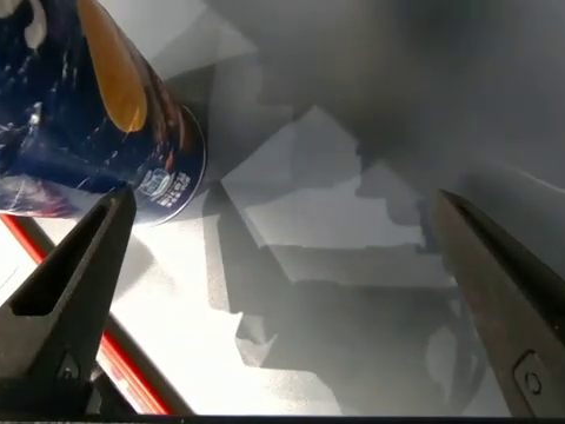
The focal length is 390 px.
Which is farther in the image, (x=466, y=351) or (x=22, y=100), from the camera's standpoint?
(x=466, y=351)

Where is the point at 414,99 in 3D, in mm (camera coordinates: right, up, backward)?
(64, 55, -192)

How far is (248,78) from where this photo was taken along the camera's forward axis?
0.198 metres

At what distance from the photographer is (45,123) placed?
7.7 centimetres

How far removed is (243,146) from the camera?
0.631 ft

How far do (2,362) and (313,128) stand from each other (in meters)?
0.159

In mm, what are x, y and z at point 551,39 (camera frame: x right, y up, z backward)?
(129, 83, -192)

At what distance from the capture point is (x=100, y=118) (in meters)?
0.094

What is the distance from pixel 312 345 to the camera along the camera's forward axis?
17.6 centimetres

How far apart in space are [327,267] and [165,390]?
0.311 ft

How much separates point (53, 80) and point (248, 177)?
0.120m

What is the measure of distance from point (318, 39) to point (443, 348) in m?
0.160

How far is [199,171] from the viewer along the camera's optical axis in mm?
180

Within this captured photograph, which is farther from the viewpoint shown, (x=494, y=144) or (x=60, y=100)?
(x=494, y=144)

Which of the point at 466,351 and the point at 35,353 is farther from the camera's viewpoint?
the point at 466,351

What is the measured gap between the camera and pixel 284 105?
19.5 cm

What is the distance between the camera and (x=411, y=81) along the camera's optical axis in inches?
7.60

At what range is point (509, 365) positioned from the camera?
0.089 m

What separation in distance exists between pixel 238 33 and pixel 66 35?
0.142 m

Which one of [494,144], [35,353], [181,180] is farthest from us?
[494,144]

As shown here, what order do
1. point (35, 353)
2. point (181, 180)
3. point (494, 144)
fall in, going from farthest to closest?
point (494, 144) → point (181, 180) → point (35, 353)

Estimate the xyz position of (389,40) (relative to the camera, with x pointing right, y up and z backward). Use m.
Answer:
(0.054, 0.087, -0.197)

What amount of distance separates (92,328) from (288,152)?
0.126 metres
